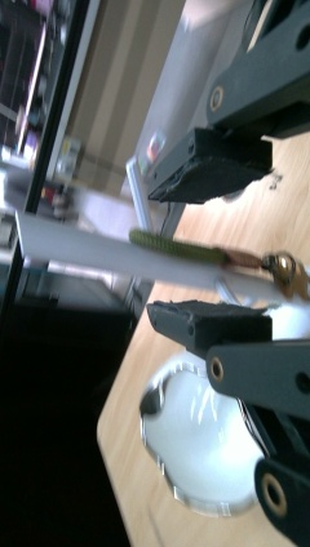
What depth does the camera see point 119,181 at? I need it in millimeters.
1435 millimeters.
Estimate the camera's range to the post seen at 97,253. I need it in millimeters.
146 millimeters.
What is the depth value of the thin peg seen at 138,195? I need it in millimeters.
146 millimeters.
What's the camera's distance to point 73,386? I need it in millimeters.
1414 millimeters.
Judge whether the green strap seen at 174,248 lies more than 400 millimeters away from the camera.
Nope.
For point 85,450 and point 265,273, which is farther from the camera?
Point 85,450.
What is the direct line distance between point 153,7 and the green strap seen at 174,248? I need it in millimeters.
1520 millimeters.
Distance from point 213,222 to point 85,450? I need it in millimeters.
1233 millimeters.
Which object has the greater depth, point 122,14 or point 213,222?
Point 122,14.
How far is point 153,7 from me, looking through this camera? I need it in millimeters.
1189 millimeters.
